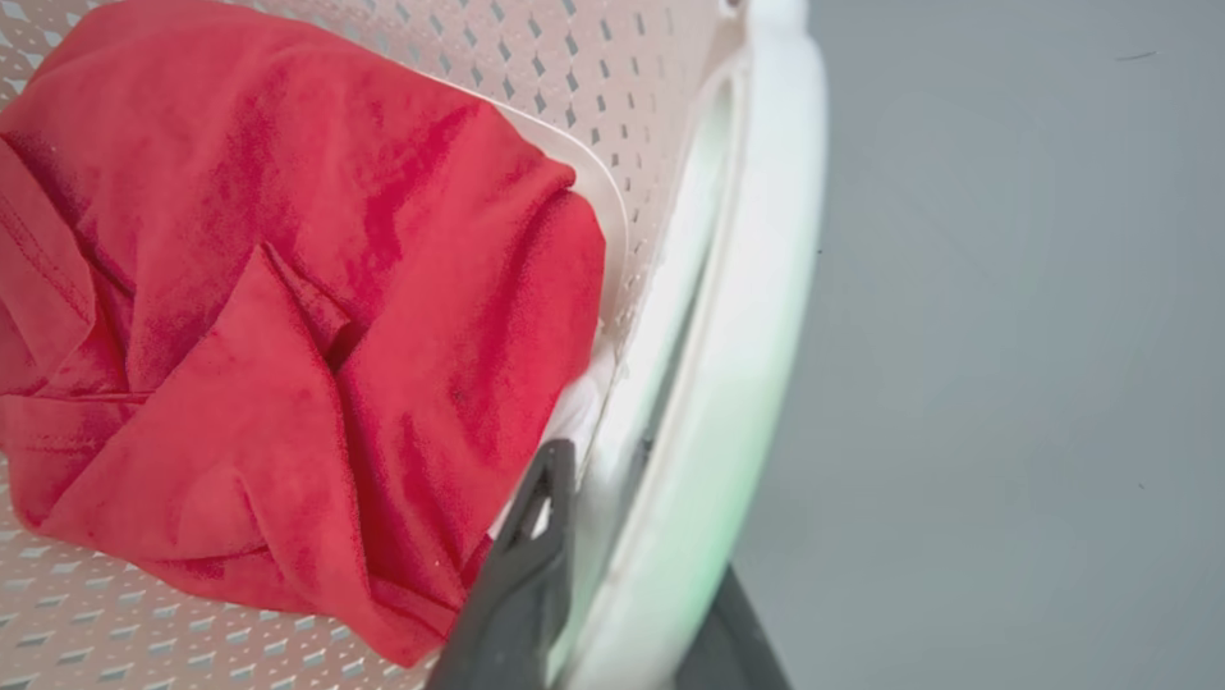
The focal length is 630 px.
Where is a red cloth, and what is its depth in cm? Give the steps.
Pixel: (257, 250)
Endpoints: (116, 555), (341, 39)
Span in pixels = √((341 − 116)² + (555 − 39)²) = 563 px
Physical span ≈ 17.6 cm
Distance = focal length × physical span ÷ span in pixels = 630 × 17.6 ÷ 563 = 19.7 cm
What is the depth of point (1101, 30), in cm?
29.2
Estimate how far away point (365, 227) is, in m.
0.20
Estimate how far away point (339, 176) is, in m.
0.20
